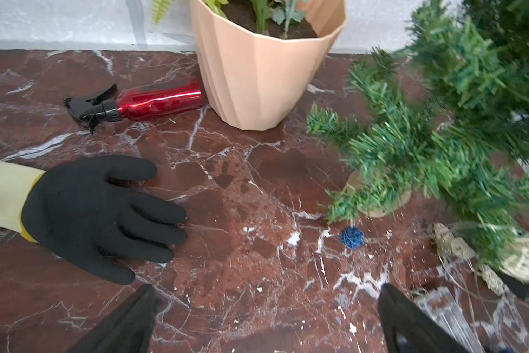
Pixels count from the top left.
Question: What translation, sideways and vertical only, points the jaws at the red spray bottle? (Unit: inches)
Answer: 7.1in to the left and 0.1in up, roughly.

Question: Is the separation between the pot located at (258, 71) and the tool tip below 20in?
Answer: Yep

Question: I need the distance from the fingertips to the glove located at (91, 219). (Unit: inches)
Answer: 10.3in, roughly.

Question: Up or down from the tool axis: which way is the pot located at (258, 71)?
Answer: It's up.

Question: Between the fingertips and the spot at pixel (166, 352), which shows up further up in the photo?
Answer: The fingertips are further up in the photo.

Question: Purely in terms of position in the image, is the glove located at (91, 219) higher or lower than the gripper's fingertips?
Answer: In the image, the glove located at (91, 219) appears higher than the gripper's fingertips.

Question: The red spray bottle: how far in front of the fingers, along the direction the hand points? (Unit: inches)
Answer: Approximately 11.0in.

